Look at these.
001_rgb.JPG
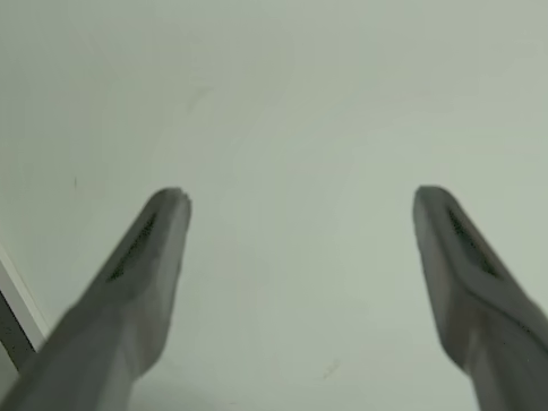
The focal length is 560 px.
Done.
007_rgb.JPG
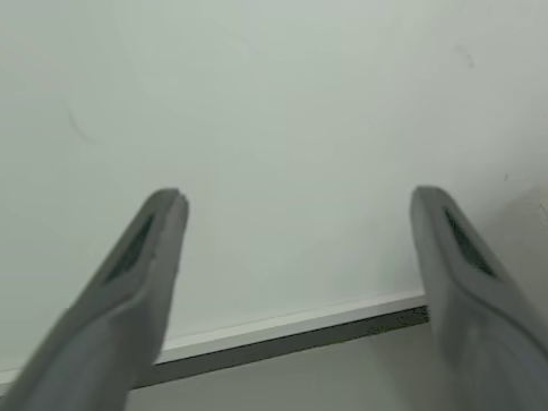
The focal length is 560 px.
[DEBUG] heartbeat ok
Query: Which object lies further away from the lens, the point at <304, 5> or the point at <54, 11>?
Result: point at <304, 5>
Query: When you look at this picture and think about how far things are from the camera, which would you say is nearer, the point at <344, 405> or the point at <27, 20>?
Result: point at <27, 20>
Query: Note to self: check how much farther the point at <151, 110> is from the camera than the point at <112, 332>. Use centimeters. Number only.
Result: 45.6
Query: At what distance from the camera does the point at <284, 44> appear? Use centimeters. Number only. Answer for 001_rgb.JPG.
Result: 56.5
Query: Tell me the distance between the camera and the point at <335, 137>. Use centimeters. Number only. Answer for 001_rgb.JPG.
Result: 61.6
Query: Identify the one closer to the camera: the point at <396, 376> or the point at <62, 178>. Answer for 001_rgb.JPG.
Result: point at <62, 178>
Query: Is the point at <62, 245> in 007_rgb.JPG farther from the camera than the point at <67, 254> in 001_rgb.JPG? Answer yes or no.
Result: no
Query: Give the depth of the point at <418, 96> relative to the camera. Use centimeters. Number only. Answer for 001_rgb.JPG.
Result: 58.7
